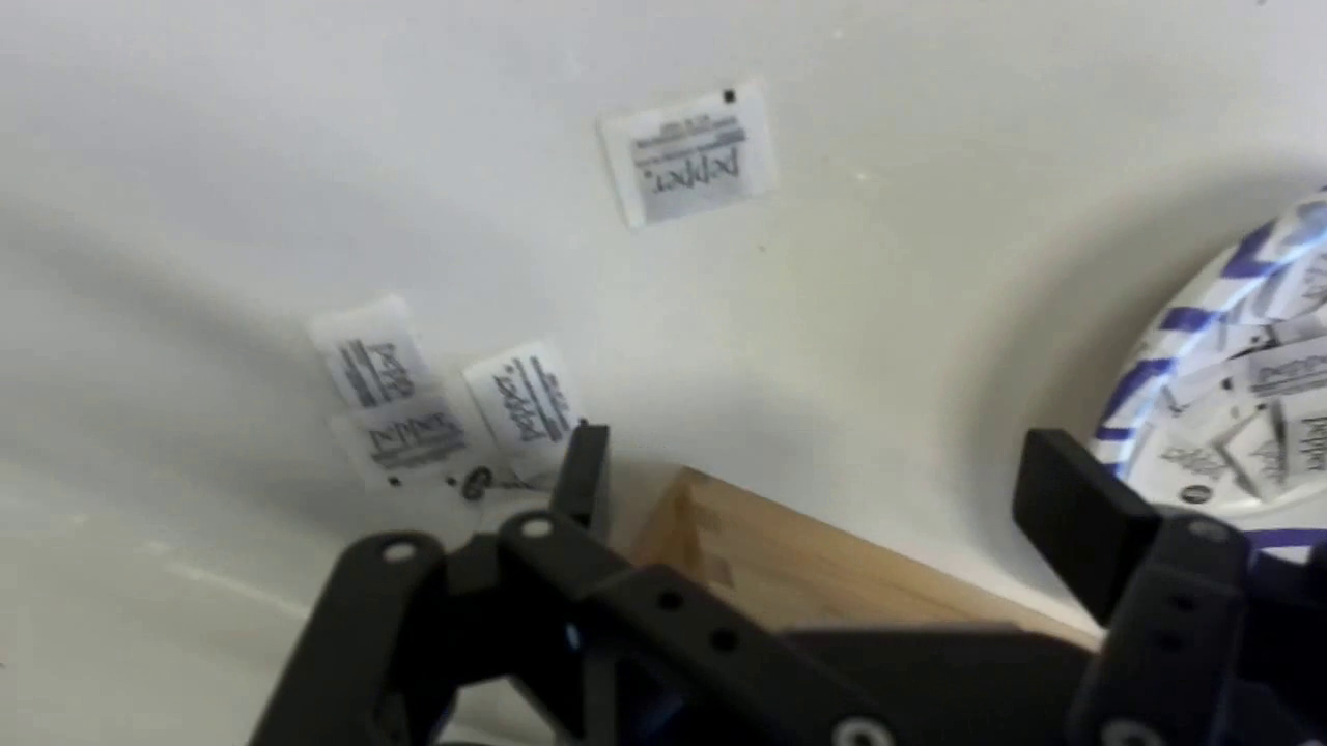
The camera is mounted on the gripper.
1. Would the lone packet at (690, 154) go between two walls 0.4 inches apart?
no
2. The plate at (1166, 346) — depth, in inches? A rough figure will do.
7
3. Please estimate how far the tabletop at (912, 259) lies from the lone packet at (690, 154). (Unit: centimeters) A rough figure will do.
7
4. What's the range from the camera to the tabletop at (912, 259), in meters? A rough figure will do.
0.20
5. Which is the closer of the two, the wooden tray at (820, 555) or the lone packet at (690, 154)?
lone packet
